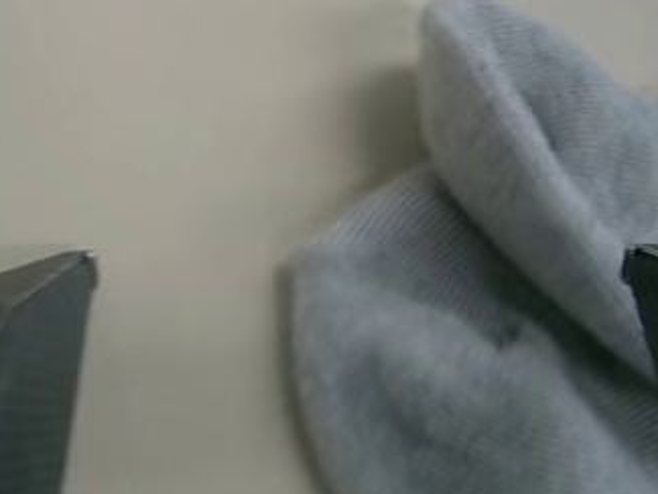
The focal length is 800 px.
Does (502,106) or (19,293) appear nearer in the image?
(19,293)

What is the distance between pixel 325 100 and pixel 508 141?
0.035 m

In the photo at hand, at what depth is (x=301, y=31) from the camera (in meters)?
0.142

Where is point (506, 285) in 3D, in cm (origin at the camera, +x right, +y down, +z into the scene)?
(2.7, 0.6, 12.6)

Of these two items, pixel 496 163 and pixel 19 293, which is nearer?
pixel 19 293

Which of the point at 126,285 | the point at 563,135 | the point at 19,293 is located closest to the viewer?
the point at 19,293

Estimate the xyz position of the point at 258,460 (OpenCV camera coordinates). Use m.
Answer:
(-0.009, 0.028, 0.104)

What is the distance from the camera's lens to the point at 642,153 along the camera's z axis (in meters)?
0.151

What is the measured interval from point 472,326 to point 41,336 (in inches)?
2.53

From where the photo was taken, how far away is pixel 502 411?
11.3 cm

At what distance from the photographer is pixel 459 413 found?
0.359ft

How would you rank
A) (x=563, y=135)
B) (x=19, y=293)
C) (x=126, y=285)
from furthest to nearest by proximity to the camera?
(x=563, y=135) → (x=126, y=285) → (x=19, y=293)

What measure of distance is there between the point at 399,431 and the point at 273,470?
0.056 ft

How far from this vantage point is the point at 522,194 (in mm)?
117

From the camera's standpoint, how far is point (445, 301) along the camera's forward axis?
119 mm

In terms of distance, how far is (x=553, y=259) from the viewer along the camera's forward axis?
0.118 meters

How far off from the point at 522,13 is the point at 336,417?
76mm

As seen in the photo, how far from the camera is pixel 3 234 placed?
99 mm

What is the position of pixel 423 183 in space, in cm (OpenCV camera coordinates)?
(1.4, -1.0, 12.4)

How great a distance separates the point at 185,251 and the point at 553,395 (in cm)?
5.6

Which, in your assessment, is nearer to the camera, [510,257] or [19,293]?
[19,293]

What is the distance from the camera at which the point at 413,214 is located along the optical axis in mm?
121

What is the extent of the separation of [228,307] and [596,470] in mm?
56
